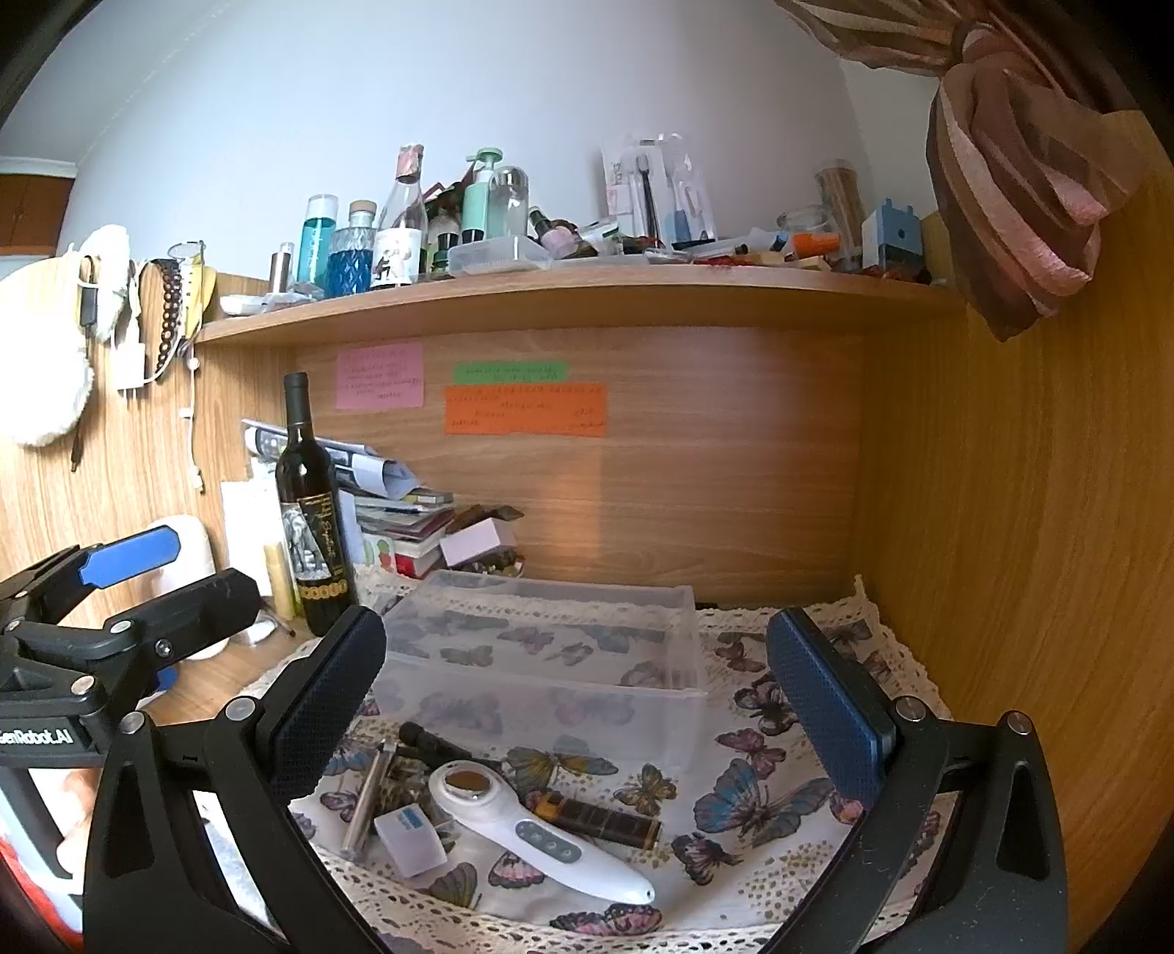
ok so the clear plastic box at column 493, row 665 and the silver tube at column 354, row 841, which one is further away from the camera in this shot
The clear plastic box

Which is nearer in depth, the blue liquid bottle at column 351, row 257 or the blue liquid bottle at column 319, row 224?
The blue liquid bottle at column 351, row 257

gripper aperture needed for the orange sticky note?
0.059 metres

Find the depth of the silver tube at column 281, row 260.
0.372 metres

